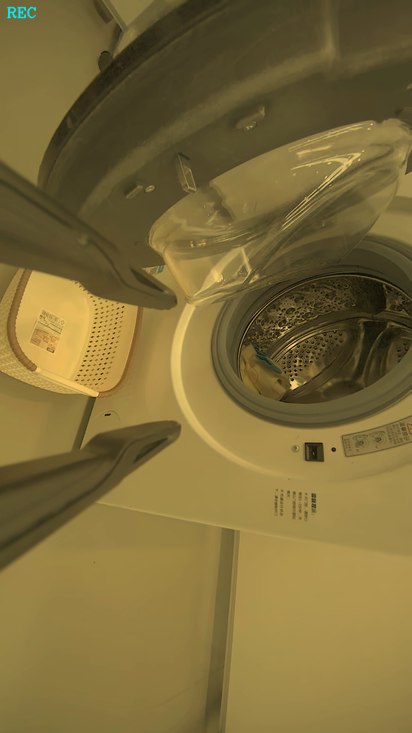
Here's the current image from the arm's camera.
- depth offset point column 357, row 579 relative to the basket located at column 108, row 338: 0.139 metres
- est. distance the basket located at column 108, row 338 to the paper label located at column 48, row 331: 0.113 metres
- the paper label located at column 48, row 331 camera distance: 0.547 metres
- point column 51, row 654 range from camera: 0.472 metres
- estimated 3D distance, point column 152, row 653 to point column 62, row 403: 0.664 metres
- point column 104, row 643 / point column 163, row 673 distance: 0.266 metres
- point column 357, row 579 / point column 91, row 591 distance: 0.675 metres
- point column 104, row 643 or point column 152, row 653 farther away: Point column 152, row 653
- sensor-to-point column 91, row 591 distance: 0.558 metres
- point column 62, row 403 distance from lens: 0.557 metres
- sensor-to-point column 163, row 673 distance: 0.688 metres
